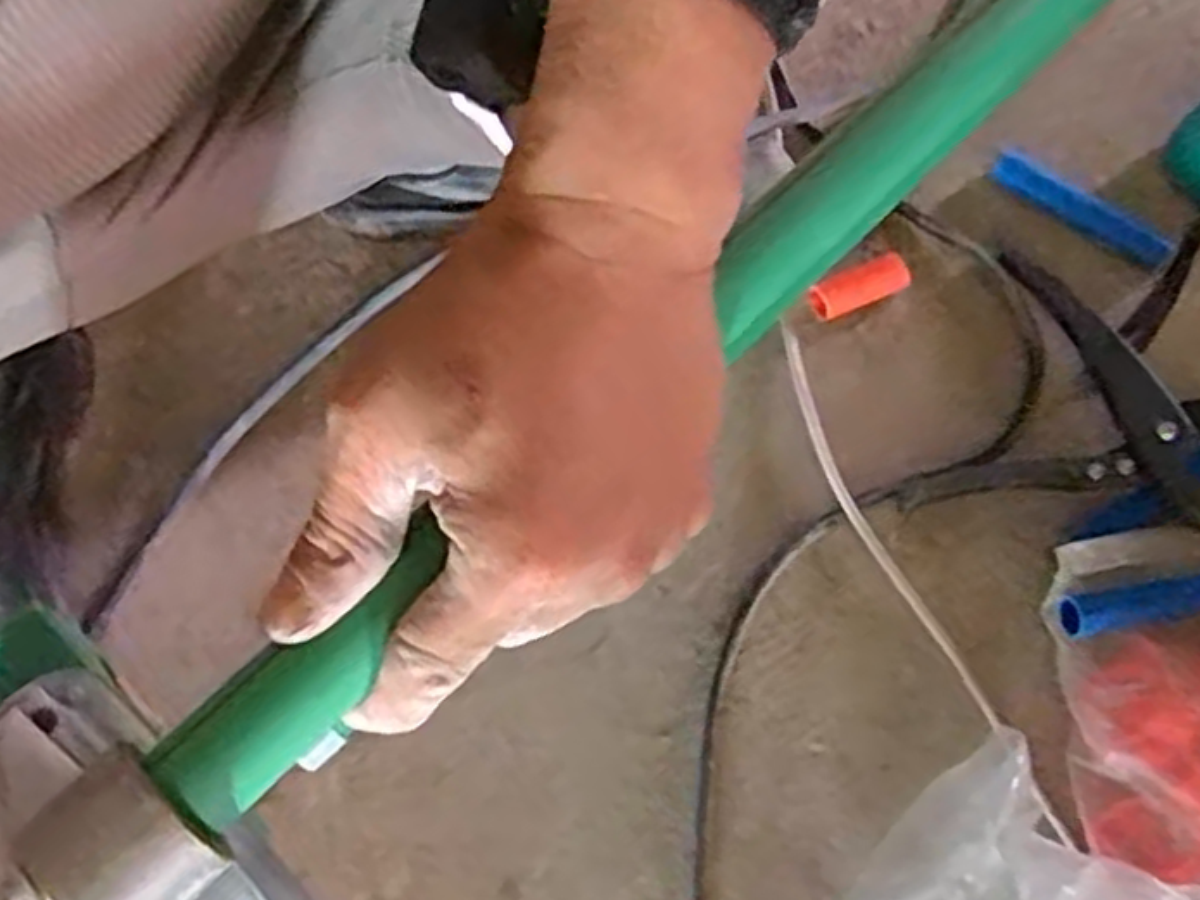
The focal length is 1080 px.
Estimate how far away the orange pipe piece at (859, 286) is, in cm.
59.3
